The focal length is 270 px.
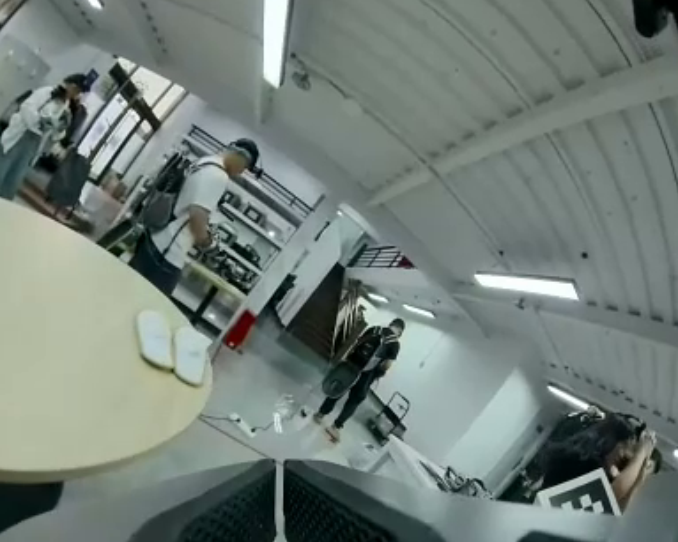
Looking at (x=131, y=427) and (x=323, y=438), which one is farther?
(x=323, y=438)

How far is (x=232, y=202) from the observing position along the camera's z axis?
3338 millimetres

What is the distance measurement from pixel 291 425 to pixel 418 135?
3086 millimetres

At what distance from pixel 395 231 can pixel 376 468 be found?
3.605 meters

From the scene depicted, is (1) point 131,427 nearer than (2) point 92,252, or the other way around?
(1) point 131,427

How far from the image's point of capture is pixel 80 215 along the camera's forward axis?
283.4 centimetres

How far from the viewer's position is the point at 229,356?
2831 mm

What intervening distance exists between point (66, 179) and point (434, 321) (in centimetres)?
683.0

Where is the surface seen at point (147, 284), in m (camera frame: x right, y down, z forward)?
(-0.708, 0.023, 0.850)

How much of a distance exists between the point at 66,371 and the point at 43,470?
7.27 inches

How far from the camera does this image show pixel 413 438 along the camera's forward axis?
4.516 m

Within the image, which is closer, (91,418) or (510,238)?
(91,418)

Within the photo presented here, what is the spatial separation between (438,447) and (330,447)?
2.713 m

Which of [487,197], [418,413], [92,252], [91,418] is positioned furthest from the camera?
[418,413]

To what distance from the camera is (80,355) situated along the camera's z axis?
301 millimetres

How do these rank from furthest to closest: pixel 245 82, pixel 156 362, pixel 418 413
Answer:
pixel 418 413 > pixel 245 82 > pixel 156 362

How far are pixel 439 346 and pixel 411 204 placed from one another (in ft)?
11.092

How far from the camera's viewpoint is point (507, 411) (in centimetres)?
402.7

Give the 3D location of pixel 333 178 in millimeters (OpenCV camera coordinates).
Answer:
(-53, -1387, 4068)

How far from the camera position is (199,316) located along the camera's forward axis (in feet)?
7.415

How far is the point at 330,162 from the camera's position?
404.2 cm

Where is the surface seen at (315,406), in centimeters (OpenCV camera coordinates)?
(-26.7, 186.1, 339.4)

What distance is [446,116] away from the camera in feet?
7.099
